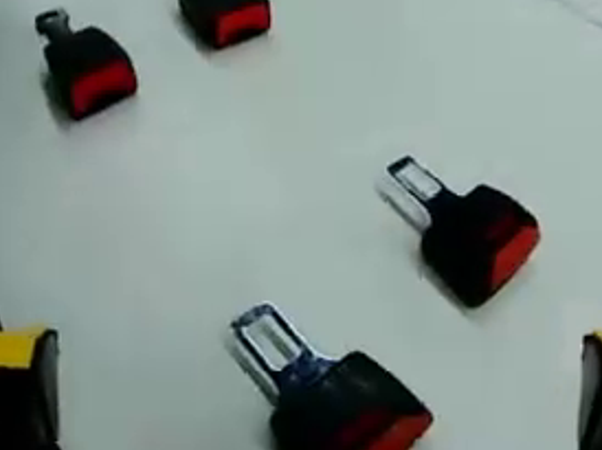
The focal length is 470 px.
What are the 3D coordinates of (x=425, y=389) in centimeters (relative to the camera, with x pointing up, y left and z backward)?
(-7.4, -5.3, -19.1)

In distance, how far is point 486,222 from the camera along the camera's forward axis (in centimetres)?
20.0

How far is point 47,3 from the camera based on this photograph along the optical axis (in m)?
0.34

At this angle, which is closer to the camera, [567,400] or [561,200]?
[567,400]

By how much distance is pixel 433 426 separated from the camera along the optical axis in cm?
18.2

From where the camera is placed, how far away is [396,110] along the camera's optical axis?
0.28 metres

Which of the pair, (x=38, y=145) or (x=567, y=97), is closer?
(x=38, y=145)

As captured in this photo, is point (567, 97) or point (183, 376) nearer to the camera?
point (183, 376)

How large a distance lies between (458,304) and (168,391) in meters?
0.14

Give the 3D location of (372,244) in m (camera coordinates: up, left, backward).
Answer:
(-0.010, -0.035, -0.230)

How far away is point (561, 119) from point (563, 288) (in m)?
0.14

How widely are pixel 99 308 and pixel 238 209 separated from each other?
8.5cm

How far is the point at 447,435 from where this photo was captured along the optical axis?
180 millimetres

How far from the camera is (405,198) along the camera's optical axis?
0.25m

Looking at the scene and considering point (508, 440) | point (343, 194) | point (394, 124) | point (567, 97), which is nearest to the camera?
point (508, 440)

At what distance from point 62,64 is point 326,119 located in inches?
6.59

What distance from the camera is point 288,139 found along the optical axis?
0.869 feet

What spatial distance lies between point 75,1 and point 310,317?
0.33 m

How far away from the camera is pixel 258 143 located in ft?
0.86

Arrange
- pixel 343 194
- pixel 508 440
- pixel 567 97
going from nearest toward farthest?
pixel 508 440 → pixel 343 194 → pixel 567 97

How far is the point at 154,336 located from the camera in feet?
0.64

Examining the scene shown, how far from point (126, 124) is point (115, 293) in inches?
4.38

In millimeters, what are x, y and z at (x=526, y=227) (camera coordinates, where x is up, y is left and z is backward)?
(-4, -105, -201)
